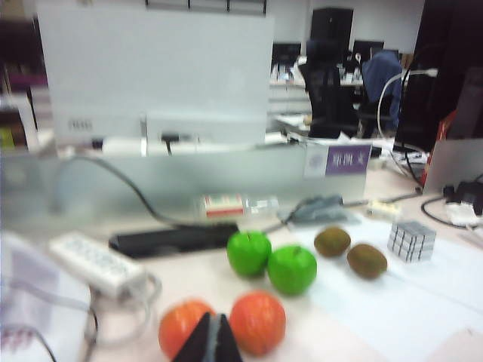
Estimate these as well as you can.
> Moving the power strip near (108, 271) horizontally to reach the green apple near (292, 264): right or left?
right
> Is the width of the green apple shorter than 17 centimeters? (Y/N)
Y
